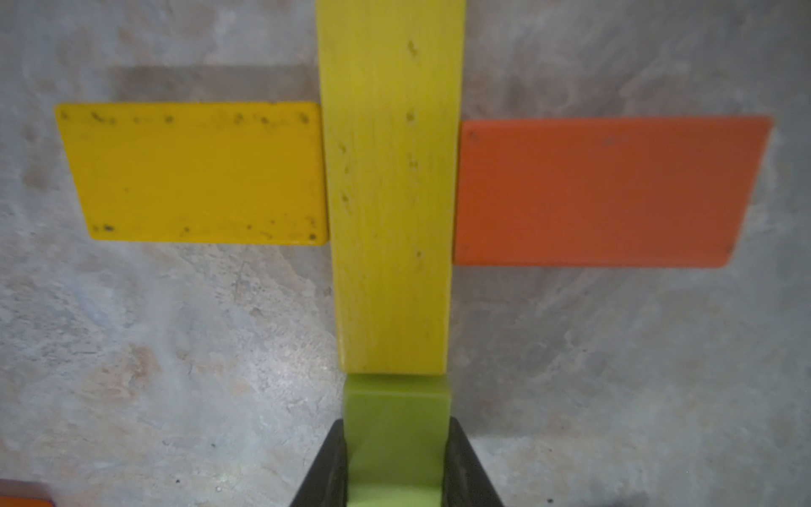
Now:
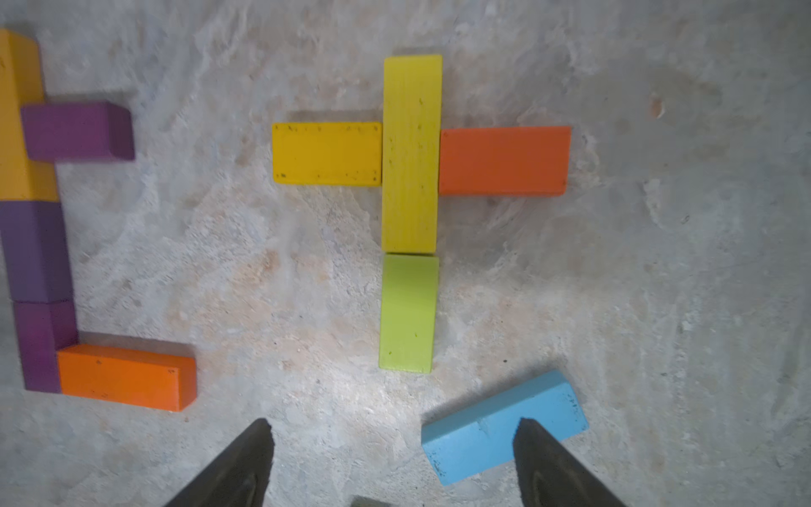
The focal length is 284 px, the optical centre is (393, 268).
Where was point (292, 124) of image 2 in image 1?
[102, 108]
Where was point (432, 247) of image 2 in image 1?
[439, 366]
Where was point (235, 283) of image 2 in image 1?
[87, 398]
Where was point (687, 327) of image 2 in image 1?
out of view
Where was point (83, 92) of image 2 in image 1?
out of view
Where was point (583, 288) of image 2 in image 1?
[693, 402]
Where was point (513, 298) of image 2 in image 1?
[572, 418]
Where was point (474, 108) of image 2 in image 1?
[527, 64]
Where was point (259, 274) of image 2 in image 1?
[127, 384]
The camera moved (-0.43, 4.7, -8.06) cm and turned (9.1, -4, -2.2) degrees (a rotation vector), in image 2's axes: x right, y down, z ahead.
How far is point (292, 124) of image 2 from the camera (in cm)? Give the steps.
In image 1: (102, 108)
Lens distortion: small, but non-square pixels can throw off triangulation
Depth ≈ 15.3 cm
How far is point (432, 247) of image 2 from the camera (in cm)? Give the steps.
In image 1: (439, 366)
Lens distortion: small
Without the rotation = (439, 366) rotated by (-9.1, 4, 2.2) degrees = (459, 424)
Parallax in y = 424 - 247 = 177 px
Pixels from centre = 424 - 268 = 156 px
Depth = (focal length * move down - pixels from centre * move ahead) / parallax = (284 * 4.7 - 156 * (-8.06)) / 177 = (1334.8 - (-1257.36)) / 177 = 2592.16 / 177 = 14.6 cm
